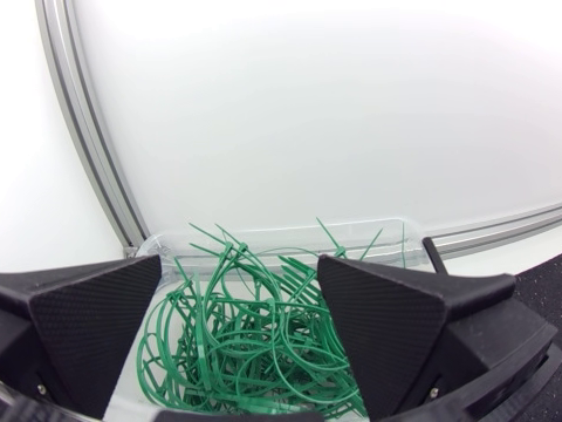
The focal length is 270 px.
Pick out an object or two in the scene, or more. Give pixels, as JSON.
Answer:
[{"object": "transparent bin", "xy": [390, 230]}]

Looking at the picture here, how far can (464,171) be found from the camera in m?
0.36

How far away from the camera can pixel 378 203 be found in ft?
1.28

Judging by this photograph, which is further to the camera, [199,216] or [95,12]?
[199,216]

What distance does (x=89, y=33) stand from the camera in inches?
8.85

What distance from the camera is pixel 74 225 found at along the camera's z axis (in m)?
0.28

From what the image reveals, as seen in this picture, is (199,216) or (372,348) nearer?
(372,348)

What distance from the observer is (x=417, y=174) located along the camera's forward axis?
14.16 inches

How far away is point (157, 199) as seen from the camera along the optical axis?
0.38m

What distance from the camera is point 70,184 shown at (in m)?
0.27

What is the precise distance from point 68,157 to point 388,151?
0.44 meters

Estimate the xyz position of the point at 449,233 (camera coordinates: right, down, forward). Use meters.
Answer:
(0.308, 0.046, 0.413)

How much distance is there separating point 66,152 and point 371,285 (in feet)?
1.21

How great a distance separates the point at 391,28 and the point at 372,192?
22.9 centimetres

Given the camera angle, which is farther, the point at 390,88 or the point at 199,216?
the point at 199,216

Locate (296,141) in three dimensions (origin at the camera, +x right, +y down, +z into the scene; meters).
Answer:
(0.022, -0.089, 0.333)

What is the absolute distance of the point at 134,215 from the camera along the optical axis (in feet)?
1.23

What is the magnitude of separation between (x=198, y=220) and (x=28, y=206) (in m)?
0.26
